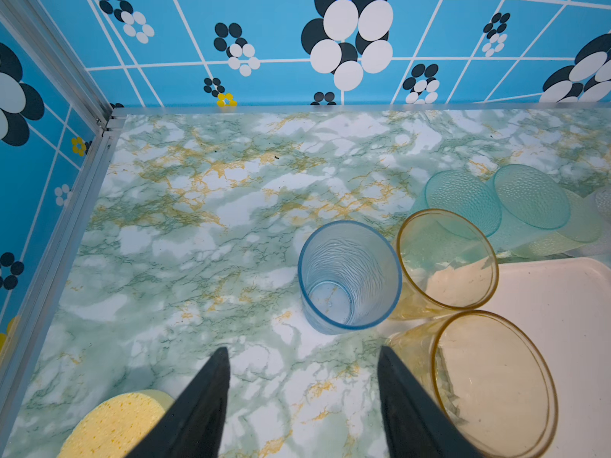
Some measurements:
The surface at 364,165 is how far from the camera?
a) 943 mm
b) 2070 mm
c) 196 mm
d) 430 mm
Answer: d
How far off is the surface at 540,270 from whoever took this picture?
a) 899 mm
b) 572 mm
c) 364 mm
Answer: c
Taking 100 mm as the threshold, is the surface at 110,341 beyond it from the camera?
a) Yes
b) No
Answer: a
Note to self: check how much farther the surface at 128,372 is from the camera than the surface at 504,345.
a) 87 mm
b) 378 mm
c) 231 mm
d) 142 mm
Answer: a
Need the farther of the surface at 123,51 and the surface at 127,431 from the camera.
a) the surface at 123,51
b) the surface at 127,431
Answer: a
